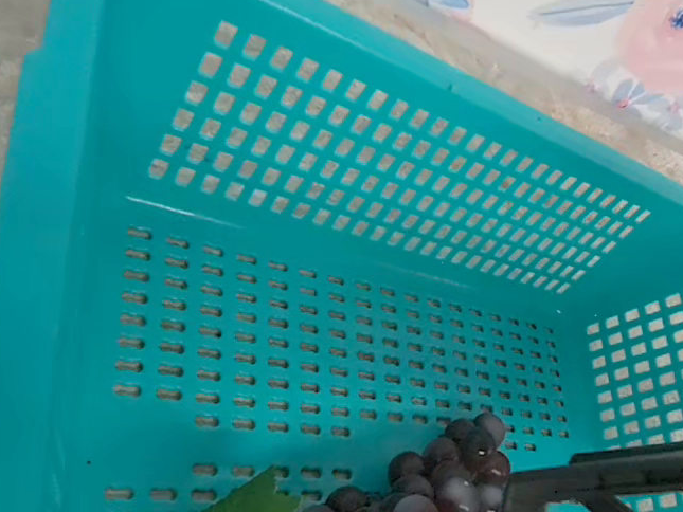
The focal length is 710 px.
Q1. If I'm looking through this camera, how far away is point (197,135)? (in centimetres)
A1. 30.3 cm

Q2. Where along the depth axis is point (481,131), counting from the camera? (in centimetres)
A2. 31.4 cm

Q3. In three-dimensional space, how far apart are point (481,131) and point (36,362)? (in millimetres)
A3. 203 mm

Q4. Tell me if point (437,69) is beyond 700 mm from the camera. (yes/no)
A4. no

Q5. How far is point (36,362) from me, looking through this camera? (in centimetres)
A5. 17.7 cm

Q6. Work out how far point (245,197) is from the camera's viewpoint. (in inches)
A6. 13.0 in

